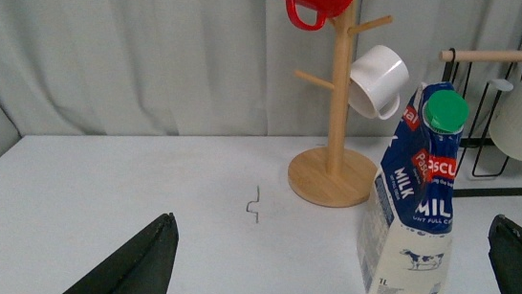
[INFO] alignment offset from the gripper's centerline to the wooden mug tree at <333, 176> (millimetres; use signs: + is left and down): [-47, 230]
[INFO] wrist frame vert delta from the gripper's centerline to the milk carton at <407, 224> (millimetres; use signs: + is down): 136
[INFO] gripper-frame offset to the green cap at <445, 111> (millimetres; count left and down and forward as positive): [-100, 48, 162]
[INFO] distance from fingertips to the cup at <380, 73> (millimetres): 371
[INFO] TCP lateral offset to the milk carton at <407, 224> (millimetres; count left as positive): -81
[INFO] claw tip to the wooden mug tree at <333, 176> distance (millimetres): 410
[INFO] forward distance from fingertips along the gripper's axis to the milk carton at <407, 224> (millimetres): 144
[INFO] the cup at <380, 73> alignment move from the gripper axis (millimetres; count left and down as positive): [-96, 89]
